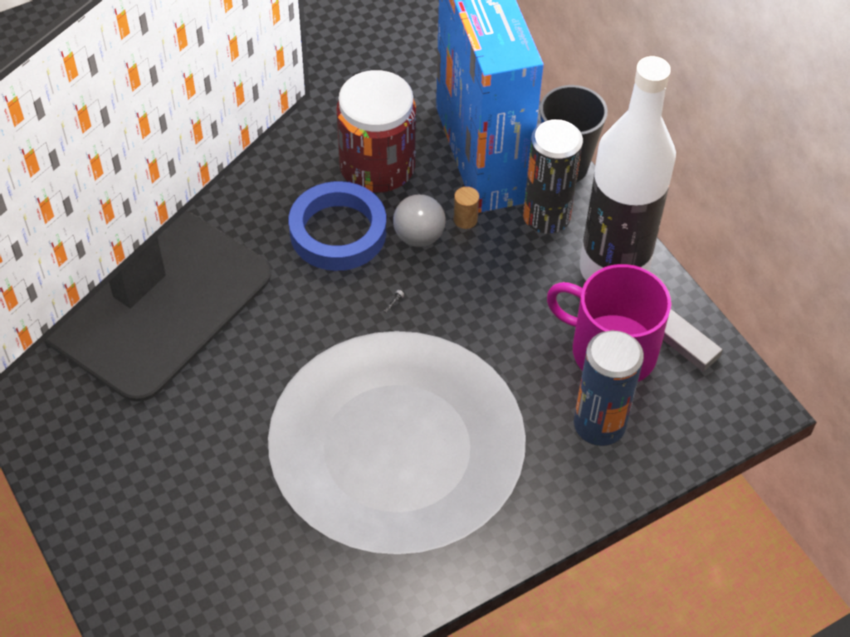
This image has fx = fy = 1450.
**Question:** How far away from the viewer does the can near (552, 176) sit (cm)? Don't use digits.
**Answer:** One hundred fifty-two centimetres.

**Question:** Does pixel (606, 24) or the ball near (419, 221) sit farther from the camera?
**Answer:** Pixel (606, 24).

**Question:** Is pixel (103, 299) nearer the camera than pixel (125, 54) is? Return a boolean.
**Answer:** False

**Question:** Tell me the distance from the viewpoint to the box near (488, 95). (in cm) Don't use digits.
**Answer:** One hundred forty-seven centimetres.

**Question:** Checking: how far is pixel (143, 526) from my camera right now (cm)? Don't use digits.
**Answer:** One hundred thirty-nine centimetres.

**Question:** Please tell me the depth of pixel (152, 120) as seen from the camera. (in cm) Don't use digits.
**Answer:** One hundred thirty-seven centimetres.

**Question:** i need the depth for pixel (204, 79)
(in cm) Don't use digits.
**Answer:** One hundred forty-one centimetres.

